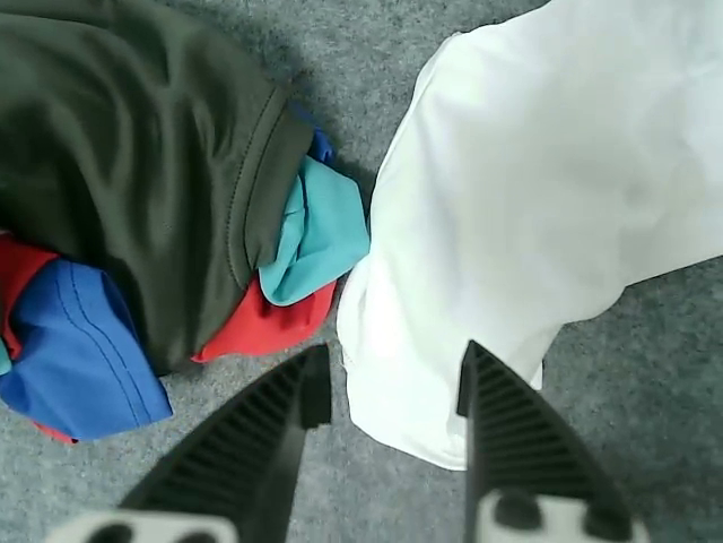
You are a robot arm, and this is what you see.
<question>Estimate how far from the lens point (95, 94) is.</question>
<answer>It's about 198 millimeters away.</answer>
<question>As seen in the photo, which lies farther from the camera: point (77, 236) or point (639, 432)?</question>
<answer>Point (639, 432) lies farther out.</answer>
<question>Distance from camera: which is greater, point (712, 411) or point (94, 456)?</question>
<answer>Point (94, 456) is deeper.</answer>
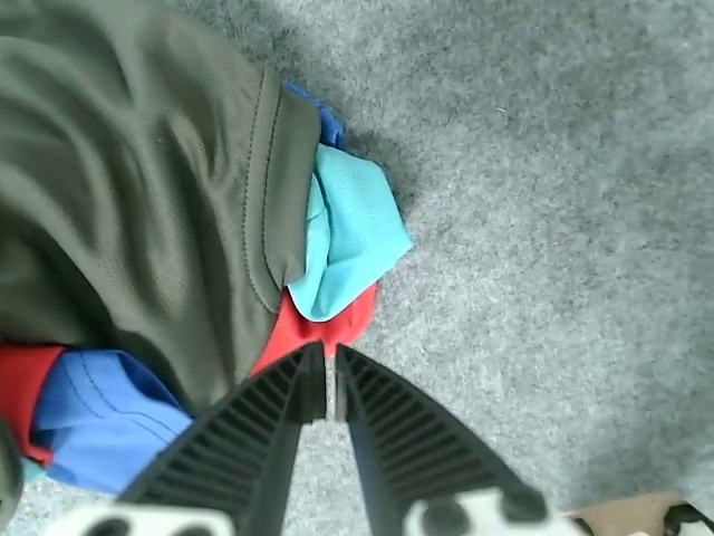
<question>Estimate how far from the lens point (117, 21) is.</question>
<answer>It's about 173 millimeters away.</answer>
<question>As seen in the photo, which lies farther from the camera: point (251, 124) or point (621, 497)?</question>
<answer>Point (621, 497) lies farther out.</answer>
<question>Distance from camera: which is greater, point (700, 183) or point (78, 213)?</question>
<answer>Point (700, 183) is deeper.</answer>
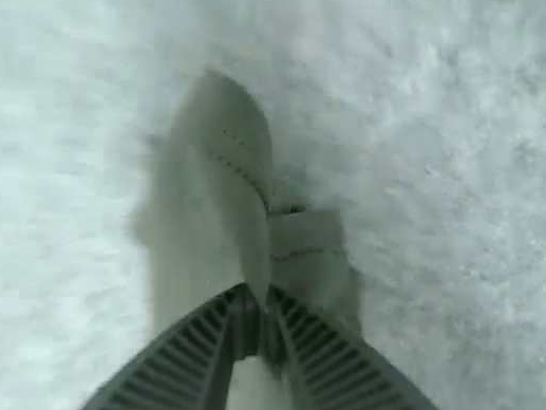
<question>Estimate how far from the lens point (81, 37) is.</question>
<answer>It's about 241 millimeters away.</answer>
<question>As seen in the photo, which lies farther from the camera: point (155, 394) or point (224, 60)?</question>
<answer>Point (224, 60) lies farther out.</answer>
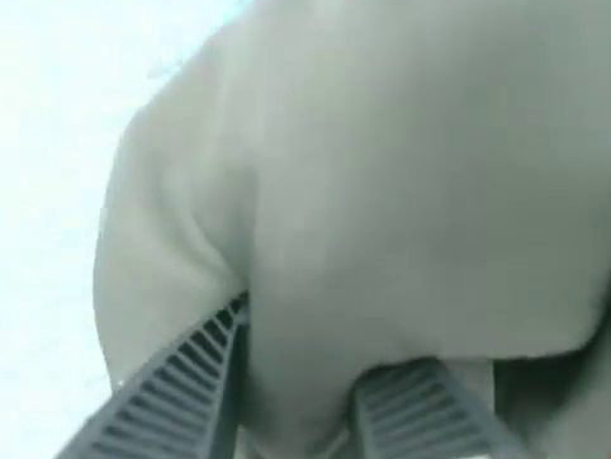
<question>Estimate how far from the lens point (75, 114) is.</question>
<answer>It's about 321 millimeters away.</answer>
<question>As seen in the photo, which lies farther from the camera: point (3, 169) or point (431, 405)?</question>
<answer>Point (3, 169) lies farther out.</answer>
